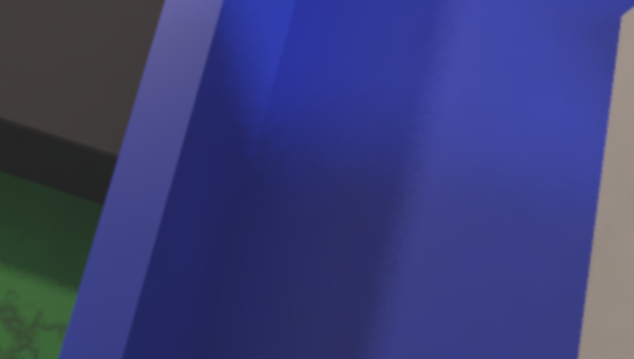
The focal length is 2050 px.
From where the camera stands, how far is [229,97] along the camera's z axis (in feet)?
1.683

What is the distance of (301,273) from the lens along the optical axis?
535 millimetres

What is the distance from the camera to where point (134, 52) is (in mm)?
537

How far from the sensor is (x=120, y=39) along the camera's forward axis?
53.9cm

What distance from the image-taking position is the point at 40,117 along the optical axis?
53.0 cm
